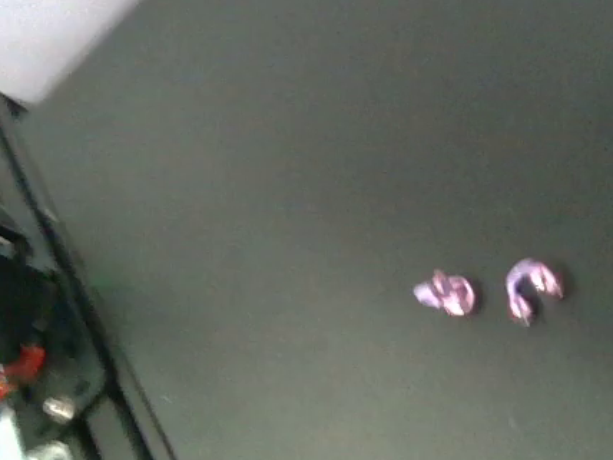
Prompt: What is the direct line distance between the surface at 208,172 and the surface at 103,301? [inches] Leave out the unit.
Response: 4.4

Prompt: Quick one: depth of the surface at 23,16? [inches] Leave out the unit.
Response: 25.2

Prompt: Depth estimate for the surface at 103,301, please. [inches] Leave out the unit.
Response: 17.2

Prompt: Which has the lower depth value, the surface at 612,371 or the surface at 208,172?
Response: surface at 612,371

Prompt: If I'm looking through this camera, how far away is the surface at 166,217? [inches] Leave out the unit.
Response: 17.4

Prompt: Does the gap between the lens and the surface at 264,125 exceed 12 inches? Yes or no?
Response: yes

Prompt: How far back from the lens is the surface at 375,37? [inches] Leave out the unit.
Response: 16.0

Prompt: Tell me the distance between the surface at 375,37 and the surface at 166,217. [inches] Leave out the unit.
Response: 7.3

